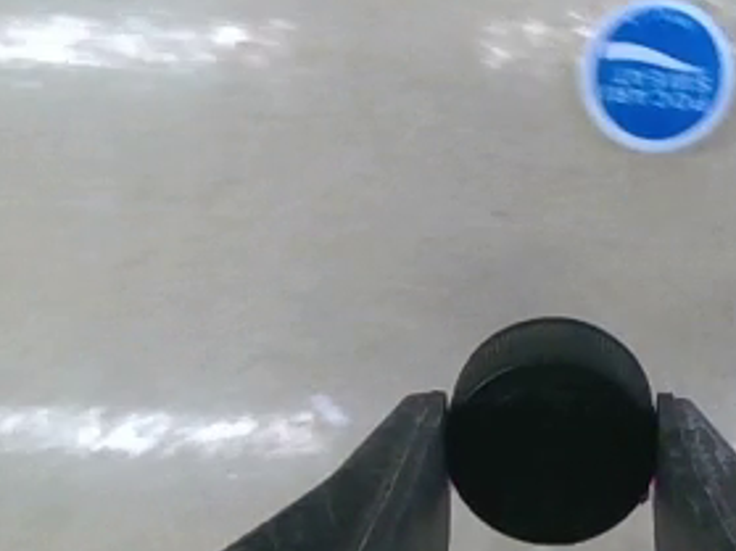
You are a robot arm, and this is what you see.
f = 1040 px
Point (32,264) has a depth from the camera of 244 millimeters.
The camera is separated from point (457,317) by 222 millimeters.
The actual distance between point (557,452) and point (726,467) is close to 29 millimeters.
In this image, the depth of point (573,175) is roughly 211 millimeters.
